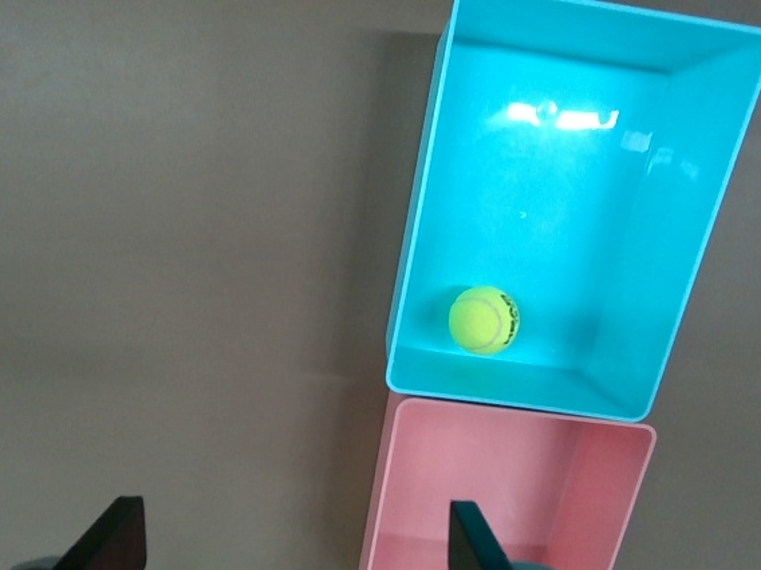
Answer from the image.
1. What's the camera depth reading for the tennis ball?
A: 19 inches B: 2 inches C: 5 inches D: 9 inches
A
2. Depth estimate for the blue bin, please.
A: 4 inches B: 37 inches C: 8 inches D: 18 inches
D
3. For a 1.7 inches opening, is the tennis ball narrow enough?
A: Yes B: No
B
